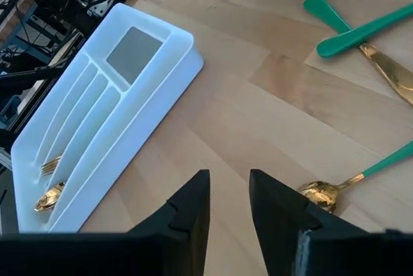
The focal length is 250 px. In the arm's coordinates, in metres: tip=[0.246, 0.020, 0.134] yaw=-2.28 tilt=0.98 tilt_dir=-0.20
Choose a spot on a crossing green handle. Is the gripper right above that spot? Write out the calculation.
Crossing green handle: at (367, 26)
Where the gripper would land: (318, 219)
Offset right in the picture ≈ 0.081 m
Offset up in the picture ≈ 0.176 m
Picture right, in the arm's axes = (cos(yaw), sin(yaw)) = (cos(-2.28), sin(-2.28)) = (-0.651, -0.759)
Picture up, in the arm's axes = (-sin(yaw), cos(yaw)) = (0.759, -0.651)
Move = offset right · picture right + offset up · picture up = 0.081 · (-0.651, -0.759) + 0.176 · (0.759, -0.651) = (0.081, -0.176) m
Target = tip + move = (0.246, 0.020) + (0.081, -0.176) = (0.327, -0.156) m
Length of the move = √(0.081² + (-0.176)²) = 0.194 m
Lined up (within 0.02 m)? 0.194 ≥ 0.02, so no
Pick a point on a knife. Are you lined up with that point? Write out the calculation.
Knife: at (394, 74)
Where the gripper would land: (318, 219)
Offset right in the picture ≈ 0.086 m
Offset up in the picture ≈ 0.118 m
Picture right, in the arm's axes = (cos(yaw), sin(yaw)) = (cos(-2.28), sin(-2.28)) = (-0.651, -0.759)
Picture up, in the arm's axes = (-sin(yaw), cos(yaw)) = (0.759, -0.651)
Move = offset right · picture right + offset up · picture up = 0.086 · (-0.651, -0.759) + 0.118 · (0.759, -0.651) = (0.034, -0.142) m
Target = tip + move = (0.246, 0.020) + (0.034, -0.142) = (0.280, -0.122) m
Length of the move = √(0.034² + (-0.142)²) = 0.146 m
Lined up (within 0.02 m)? 0.146 ≥ 0.02, so no
